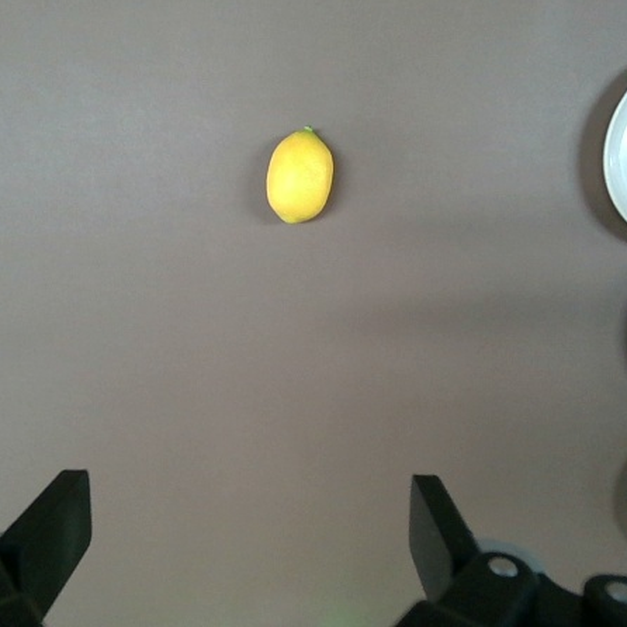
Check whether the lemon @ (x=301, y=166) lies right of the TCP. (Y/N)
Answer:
Y.
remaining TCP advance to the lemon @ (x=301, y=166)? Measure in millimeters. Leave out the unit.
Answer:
352
